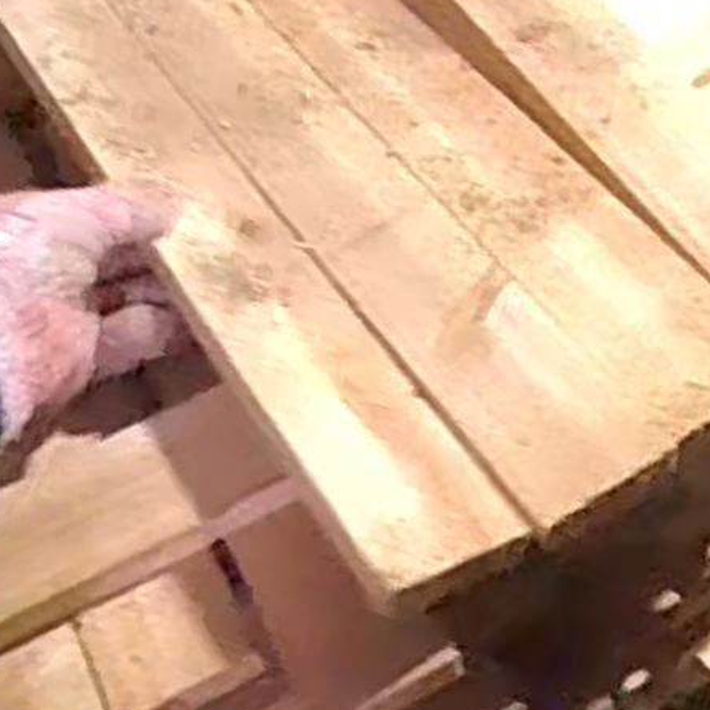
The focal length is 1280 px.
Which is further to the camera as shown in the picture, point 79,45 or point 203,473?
point 79,45

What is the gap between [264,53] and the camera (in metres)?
0.662

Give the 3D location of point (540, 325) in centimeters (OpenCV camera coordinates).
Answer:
(7.7, -1.2, 52.6)

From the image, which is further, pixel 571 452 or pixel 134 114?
pixel 134 114

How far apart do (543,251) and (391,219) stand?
0.074 metres

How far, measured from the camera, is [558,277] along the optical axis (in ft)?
1.767

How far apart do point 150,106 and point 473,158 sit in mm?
169

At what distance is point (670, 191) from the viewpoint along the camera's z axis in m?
0.557

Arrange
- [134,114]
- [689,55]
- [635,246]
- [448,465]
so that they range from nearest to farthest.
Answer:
[448,465]
[635,246]
[134,114]
[689,55]

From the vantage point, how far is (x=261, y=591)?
1.761 ft

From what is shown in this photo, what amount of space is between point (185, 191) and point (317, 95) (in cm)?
9.2

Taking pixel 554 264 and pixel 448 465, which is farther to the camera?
pixel 554 264

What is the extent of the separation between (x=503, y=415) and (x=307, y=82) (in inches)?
9.04

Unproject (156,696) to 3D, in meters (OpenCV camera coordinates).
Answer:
(-0.078, 0.134, 0.511)

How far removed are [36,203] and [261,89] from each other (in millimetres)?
154

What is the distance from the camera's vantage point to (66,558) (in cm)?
53.7

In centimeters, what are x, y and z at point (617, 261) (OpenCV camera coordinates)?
(11.1, -4.0, 53.7)

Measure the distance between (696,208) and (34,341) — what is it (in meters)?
0.283

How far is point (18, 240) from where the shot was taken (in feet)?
1.654

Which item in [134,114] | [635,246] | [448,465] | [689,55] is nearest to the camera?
[448,465]

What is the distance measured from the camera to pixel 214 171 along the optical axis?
23.89 inches

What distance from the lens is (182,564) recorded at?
53.3 cm

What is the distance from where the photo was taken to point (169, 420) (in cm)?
56.4
